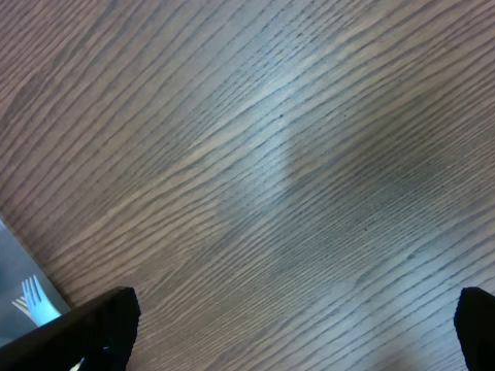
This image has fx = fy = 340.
Work out where to send the fingers, relative to themselves, to reach the pale blue fork. I need it in centimeters. Just the number. Positive means right and up and forward.
-22.7, -16.1, +15.2
